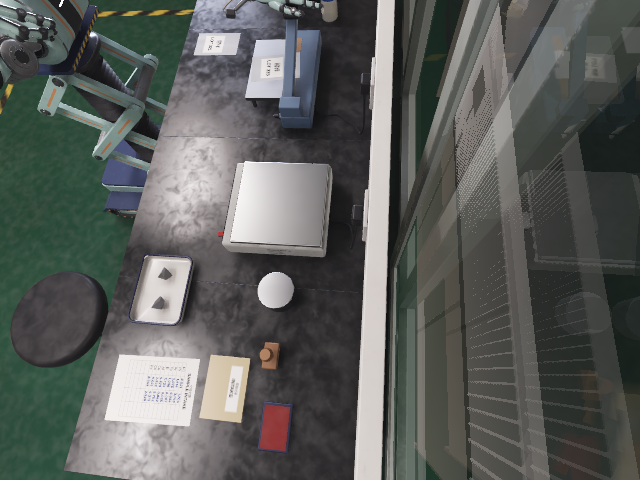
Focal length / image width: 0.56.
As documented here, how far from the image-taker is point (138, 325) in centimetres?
93.5

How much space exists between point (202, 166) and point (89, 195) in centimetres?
137.4

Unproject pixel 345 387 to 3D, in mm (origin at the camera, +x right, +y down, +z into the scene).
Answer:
(59, 340, 839)

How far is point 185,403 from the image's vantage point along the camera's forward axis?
85.9cm

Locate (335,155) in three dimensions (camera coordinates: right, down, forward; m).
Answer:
(0.045, -0.245, 1.057)

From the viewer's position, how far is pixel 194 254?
0.989 m

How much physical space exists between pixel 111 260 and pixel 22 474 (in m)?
0.995

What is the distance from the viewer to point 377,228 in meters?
0.690

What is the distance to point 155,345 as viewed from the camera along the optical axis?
91.3 centimetres

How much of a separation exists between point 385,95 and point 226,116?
562mm

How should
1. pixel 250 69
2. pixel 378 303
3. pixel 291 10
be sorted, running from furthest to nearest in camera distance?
pixel 250 69
pixel 291 10
pixel 378 303

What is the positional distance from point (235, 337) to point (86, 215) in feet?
5.280

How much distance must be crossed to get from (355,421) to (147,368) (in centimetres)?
51.7

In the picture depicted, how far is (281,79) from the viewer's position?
3.593 feet

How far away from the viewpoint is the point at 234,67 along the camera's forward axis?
1.210 m

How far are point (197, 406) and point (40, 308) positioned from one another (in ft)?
2.628

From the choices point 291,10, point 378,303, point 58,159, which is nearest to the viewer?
point 378,303

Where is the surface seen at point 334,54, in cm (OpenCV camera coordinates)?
(4.7, -60.6, 119.0)

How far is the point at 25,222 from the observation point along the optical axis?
6.711 feet

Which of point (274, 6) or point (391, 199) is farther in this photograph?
point (391, 199)

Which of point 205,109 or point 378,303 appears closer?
point 378,303

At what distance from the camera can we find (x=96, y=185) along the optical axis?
2.088 metres

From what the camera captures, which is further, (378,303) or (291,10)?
(291,10)
